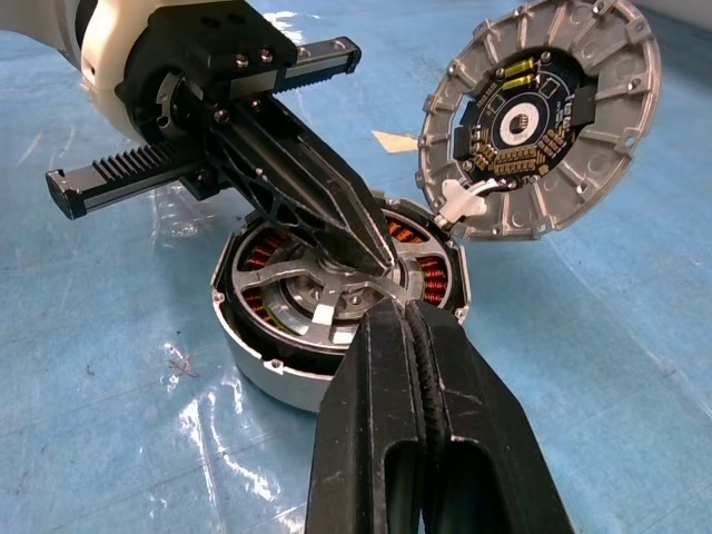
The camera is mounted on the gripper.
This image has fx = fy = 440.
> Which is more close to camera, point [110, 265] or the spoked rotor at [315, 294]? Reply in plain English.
Of point [110, 265] and the spoked rotor at [315, 294], the one in front from the camera's view is the spoked rotor at [315, 294].
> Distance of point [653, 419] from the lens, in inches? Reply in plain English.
In camera coordinates, point [653, 419] has a depth of 6.2 in.
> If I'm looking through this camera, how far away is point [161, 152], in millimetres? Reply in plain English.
Measured from the camera, point [161, 152] is 141 mm away.
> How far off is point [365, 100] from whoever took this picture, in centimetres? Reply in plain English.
In camera coordinates, point [365, 100] has a depth of 31.1 cm.
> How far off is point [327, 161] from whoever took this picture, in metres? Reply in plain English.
From the lens, point [327, 161] is about 0.139 m away.
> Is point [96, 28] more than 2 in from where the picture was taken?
yep
